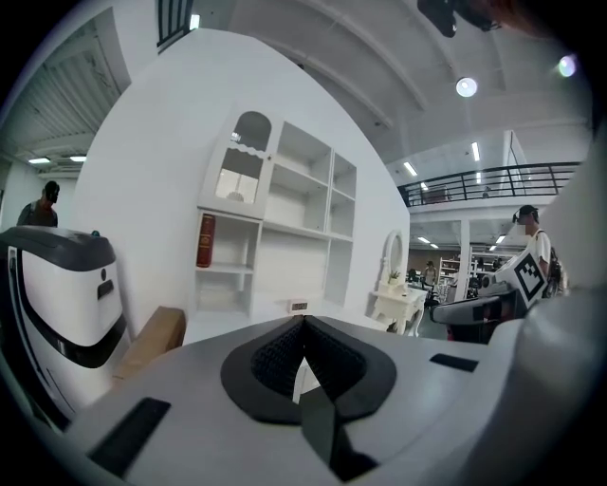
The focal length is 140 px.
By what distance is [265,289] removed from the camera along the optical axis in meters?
0.949

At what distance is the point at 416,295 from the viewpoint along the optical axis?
1.472m

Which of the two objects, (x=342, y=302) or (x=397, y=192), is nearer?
(x=342, y=302)

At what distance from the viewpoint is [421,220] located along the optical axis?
3.592m

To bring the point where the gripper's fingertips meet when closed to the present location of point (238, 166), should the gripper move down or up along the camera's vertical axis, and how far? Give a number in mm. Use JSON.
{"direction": "up", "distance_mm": 415}

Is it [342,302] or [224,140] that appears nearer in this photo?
[224,140]

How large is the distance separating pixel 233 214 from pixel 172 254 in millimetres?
487

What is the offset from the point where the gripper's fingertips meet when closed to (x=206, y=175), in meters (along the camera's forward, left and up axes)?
(0.397, 0.425, 0.349)

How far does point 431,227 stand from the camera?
375.9 cm

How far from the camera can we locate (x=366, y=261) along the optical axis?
1.510 meters

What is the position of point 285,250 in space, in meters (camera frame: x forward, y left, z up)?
(1.029, 0.131, -0.043)

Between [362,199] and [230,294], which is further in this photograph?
[362,199]

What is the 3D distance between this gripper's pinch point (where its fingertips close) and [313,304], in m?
0.993

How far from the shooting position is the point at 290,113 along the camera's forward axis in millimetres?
997

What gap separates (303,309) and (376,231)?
128.2 cm

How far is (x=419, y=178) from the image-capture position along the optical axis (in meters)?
3.785

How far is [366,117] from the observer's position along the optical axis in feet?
10.297

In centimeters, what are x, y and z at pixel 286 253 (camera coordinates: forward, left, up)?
(103.5, 12.5, -7.1)

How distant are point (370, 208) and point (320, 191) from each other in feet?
2.845

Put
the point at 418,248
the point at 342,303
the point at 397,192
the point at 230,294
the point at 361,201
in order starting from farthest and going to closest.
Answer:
the point at 418,248, the point at 397,192, the point at 361,201, the point at 342,303, the point at 230,294

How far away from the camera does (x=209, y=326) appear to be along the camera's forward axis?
1.674 feet

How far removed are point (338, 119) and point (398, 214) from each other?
1635mm

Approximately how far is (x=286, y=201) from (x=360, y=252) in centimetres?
93.5

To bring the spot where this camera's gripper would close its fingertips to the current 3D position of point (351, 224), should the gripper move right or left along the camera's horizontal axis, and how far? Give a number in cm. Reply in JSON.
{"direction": "right", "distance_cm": 35.2}

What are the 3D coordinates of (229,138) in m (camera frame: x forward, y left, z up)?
(0.545, 0.352, 0.506)

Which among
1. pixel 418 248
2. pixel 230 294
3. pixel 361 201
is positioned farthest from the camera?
pixel 418 248

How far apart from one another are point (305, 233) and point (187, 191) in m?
0.802
